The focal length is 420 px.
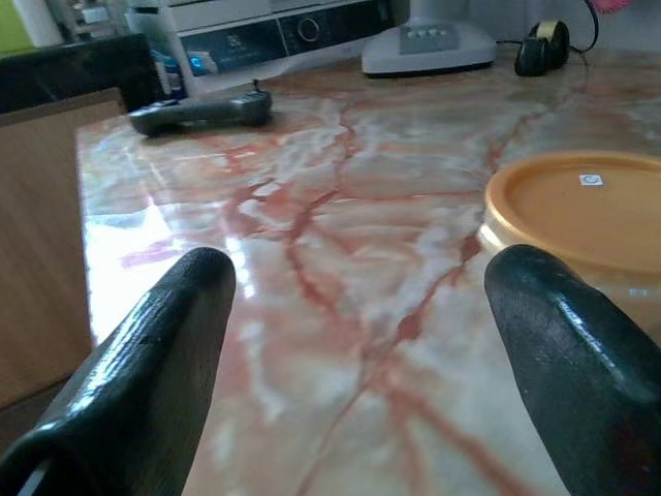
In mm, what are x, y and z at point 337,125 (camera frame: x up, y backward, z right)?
(143, -501, 4)

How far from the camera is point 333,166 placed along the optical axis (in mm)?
398

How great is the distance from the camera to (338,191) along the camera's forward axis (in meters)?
0.35

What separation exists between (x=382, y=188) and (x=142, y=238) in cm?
19.3

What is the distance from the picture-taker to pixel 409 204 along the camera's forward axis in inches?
12.55

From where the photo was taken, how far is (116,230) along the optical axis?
0.34 meters

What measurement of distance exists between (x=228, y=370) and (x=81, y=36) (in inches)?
36.61

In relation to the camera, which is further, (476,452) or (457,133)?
(457,133)

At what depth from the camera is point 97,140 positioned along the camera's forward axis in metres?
0.58

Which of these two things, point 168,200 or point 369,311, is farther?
point 168,200

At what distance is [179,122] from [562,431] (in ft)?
1.87

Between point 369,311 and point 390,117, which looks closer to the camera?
point 369,311

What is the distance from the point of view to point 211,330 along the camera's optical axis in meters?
0.09

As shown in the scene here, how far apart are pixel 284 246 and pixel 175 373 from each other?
0.22 m

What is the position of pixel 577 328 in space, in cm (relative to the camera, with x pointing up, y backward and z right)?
(-1.3, -6.8, 4.0)

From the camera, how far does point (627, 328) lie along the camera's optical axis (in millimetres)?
64

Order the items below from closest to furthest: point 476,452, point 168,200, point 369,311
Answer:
point 476,452, point 369,311, point 168,200

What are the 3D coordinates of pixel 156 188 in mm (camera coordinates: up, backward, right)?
(56, -407, -171)

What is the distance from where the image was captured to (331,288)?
0.24 meters

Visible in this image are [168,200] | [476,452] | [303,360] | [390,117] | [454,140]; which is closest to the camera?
[476,452]

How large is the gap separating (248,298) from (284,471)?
0.11 metres

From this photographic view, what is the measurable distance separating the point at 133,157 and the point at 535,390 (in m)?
0.51

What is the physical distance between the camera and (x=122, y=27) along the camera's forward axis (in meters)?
0.89
